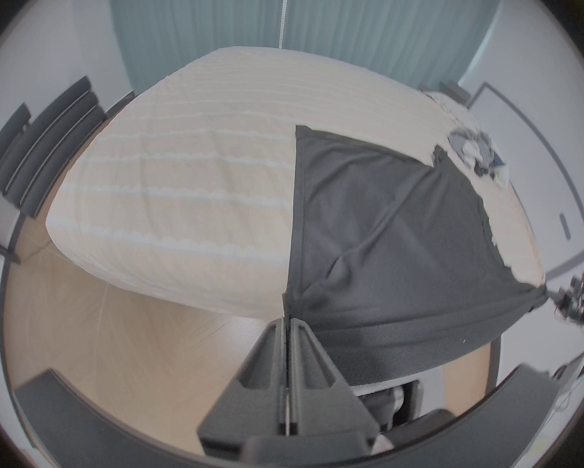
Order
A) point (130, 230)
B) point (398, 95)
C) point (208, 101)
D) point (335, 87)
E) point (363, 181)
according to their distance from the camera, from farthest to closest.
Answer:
1. point (398, 95)
2. point (335, 87)
3. point (208, 101)
4. point (363, 181)
5. point (130, 230)

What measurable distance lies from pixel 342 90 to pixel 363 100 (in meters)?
0.086

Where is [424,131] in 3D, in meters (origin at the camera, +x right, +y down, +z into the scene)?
(0.495, -0.379, 0.478)

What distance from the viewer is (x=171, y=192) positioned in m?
0.214

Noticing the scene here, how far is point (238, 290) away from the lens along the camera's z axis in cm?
20.0

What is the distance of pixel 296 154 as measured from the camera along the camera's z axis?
284 mm

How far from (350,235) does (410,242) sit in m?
0.111

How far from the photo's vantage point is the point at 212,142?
269mm

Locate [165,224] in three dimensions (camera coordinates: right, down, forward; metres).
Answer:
(-0.169, -0.013, 0.195)

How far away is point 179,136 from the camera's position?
0.270 m

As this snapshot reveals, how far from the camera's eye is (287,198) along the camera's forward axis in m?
0.243

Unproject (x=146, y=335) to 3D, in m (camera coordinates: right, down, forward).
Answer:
(-0.526, 0.370, 0.440)

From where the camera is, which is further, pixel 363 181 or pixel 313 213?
pixel 363 181

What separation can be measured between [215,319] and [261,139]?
55.5 centimetres

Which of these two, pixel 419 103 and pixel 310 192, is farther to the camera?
pixel 419 103

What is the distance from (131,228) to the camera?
0.593 feet

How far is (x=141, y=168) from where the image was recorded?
0.221m

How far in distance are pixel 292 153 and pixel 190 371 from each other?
2.345 feet

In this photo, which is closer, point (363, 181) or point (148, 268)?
point (148, 268)

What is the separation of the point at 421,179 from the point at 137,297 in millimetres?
970

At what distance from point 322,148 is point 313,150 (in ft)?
0.069

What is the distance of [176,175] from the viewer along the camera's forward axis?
0.748 feet

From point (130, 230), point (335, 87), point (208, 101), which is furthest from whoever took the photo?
point (335, 87)
